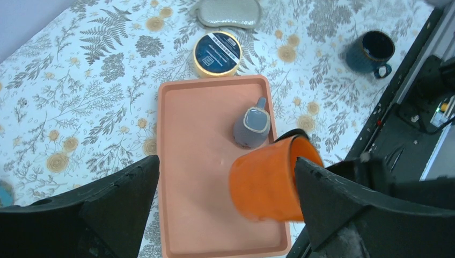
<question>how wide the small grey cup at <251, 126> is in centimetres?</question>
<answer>5.5</answer>
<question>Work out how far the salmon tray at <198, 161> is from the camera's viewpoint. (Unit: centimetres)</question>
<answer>44.9</answer>
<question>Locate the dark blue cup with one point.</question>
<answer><370, 48></answer>
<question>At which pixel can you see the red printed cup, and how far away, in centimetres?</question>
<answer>not found</answer>
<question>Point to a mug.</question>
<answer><268, 180></answer>
